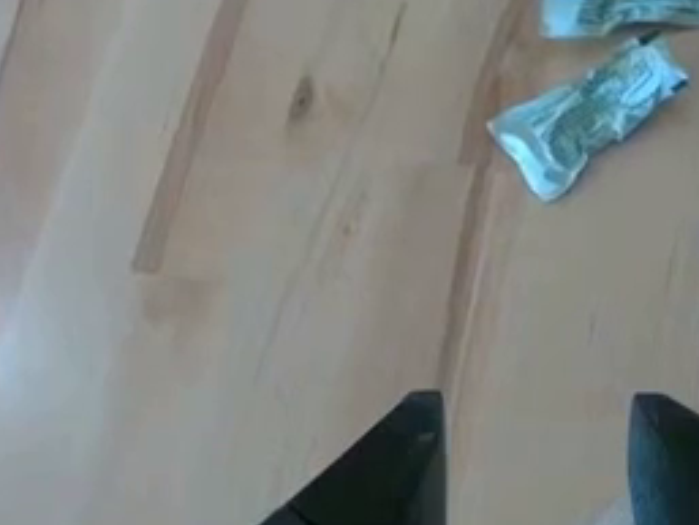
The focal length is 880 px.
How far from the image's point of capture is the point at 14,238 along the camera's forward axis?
33.4 cm

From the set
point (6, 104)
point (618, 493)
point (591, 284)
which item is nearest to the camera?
point (618, 493)

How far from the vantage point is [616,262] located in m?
0.236

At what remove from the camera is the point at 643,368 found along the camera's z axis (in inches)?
8.80

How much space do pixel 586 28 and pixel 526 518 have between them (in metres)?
0.143

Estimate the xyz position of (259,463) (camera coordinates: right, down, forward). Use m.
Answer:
(-0.025, 0.059, 0.261)

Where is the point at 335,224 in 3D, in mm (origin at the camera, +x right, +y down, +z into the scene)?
(-3, -12, 279)

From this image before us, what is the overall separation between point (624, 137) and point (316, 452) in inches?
4.97

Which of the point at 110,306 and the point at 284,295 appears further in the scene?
the point at 110,306

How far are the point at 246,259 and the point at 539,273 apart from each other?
3.80 inches

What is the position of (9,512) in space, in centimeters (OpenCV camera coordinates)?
(-10.7, 8.0, 29.3)

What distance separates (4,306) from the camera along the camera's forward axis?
324 millimetres

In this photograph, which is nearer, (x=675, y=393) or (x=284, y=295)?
(x=675, y=393)

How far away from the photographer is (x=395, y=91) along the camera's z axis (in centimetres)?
28.7

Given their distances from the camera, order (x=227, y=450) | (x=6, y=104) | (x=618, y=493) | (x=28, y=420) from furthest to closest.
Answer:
(x=6, y=104) > (x=28, y=420) > (x=227, y=450) > (x=618, y=493)

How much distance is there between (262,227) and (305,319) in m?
0.037

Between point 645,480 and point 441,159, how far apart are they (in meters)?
0.185

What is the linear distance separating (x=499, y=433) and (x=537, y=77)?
11.0 cm

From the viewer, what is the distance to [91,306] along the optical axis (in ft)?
1.010

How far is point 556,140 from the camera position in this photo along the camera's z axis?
25.1 centimetres

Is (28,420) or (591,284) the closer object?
(591,284)

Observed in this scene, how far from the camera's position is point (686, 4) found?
0.819 feet

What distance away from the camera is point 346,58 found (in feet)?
0.983
